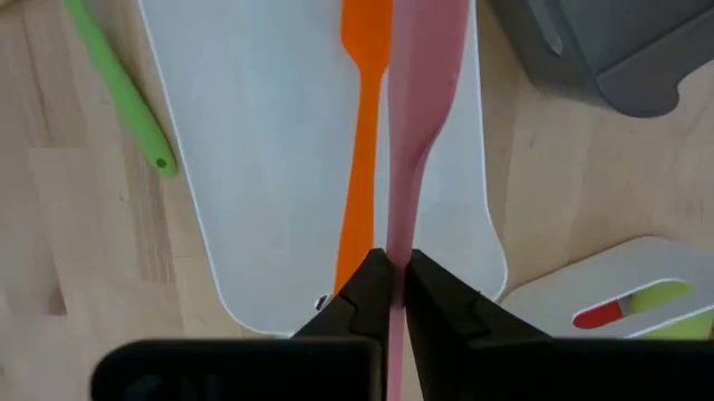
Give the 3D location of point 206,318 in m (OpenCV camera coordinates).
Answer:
(-0.115, 0.089, 0.272)

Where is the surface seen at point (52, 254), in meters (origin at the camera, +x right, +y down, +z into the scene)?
(-0.228, 0.040, 0.266)

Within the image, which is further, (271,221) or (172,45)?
(271,221)

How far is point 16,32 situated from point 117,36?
2.57 inches

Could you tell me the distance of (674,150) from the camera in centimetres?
22.0

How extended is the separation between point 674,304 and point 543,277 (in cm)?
7.8

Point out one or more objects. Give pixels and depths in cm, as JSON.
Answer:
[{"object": "flat white tray", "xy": [268, 167], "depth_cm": 23.6}, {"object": "orange spatula", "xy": [362, 133], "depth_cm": 18.0}]

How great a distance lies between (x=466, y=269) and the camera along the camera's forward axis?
0.18 m

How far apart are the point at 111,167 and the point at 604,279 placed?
0.32 metres

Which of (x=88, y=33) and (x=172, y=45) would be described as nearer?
(x=172, y=45)

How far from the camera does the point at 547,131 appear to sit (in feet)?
0.73

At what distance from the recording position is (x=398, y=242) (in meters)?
0.09

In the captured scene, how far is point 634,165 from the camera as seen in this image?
0.733 feet

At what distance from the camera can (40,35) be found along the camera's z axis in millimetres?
223

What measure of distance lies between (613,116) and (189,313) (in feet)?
1.05

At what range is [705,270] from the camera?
0.592 feet

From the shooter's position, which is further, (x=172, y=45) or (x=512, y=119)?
(x=512, y=119)

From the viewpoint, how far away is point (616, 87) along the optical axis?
18.2 centimetres
